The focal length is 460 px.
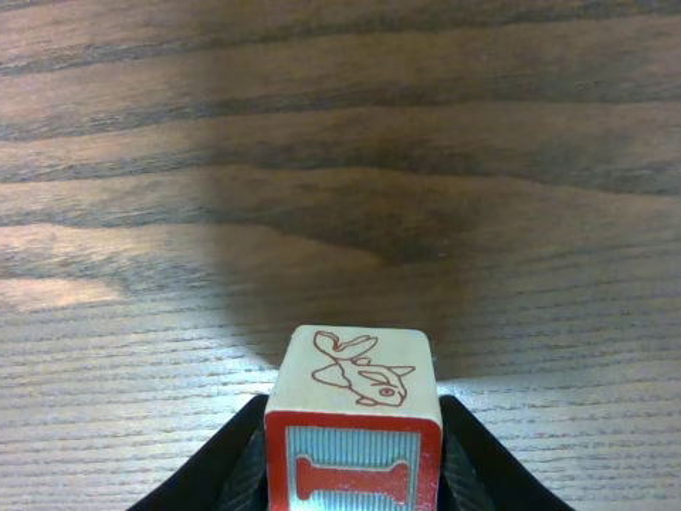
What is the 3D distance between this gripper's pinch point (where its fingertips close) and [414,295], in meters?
0.03

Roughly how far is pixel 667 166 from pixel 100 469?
15.3 centimetres

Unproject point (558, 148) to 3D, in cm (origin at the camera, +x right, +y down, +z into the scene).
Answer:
(4.2, -2.1, 8.7)

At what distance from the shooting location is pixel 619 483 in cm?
11.0

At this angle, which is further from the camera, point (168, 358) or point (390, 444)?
point (168, 358)

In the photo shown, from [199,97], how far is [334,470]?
74 millimetres

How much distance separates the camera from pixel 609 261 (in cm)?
9.3

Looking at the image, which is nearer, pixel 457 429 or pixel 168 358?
pixel 457 429

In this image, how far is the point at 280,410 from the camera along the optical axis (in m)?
0.08

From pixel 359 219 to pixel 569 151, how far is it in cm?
4.3

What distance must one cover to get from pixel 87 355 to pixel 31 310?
0.65 inches

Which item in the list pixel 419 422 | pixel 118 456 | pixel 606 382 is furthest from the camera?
pixel 118 456

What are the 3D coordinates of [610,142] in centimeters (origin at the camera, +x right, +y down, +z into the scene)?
(5.1, -2.1, 8.6)

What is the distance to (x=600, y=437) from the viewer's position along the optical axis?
0.11 meters

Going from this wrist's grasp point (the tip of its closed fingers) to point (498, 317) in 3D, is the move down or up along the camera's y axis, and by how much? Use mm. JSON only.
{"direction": "up", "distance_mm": 20}

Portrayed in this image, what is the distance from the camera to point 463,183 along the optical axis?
0.299 ft

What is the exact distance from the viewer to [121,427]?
0.12 meters

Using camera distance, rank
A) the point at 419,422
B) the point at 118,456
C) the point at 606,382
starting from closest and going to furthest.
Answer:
the point at 419,422 → the point at 606,382 → the point at 118,456

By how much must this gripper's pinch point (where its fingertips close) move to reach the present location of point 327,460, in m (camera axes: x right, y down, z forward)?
(-0.004, 0.001, -0.017)

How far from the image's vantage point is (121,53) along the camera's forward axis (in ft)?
0.29

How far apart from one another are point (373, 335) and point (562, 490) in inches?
2.56

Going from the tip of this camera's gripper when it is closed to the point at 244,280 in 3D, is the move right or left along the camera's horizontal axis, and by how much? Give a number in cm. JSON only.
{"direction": "left", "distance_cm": 2.3}

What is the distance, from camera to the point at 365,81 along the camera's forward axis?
8.7 centimetres

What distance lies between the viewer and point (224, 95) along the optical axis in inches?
3.57

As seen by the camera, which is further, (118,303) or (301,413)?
(118,303)

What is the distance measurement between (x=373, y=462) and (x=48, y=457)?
3.92 inches

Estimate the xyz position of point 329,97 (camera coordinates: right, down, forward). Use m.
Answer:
(-0.002, -0.030, 0.089)
